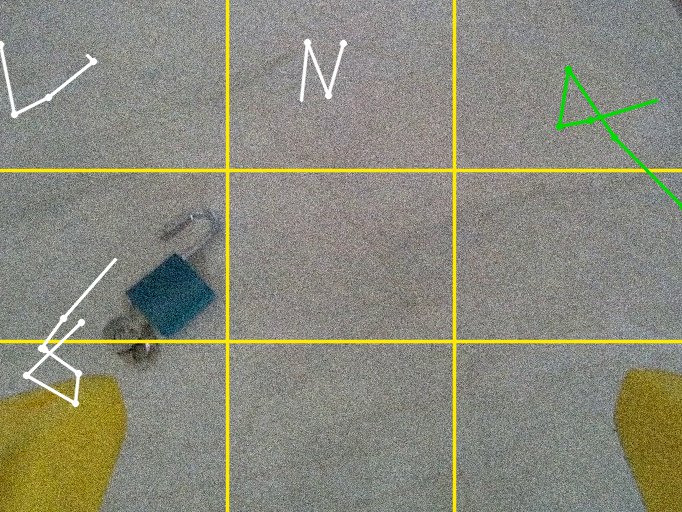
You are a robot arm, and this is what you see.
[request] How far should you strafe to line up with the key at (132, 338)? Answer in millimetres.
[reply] 89 to the left
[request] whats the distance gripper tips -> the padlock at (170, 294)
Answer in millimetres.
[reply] 121
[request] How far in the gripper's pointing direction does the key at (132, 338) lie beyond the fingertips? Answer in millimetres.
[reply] 77
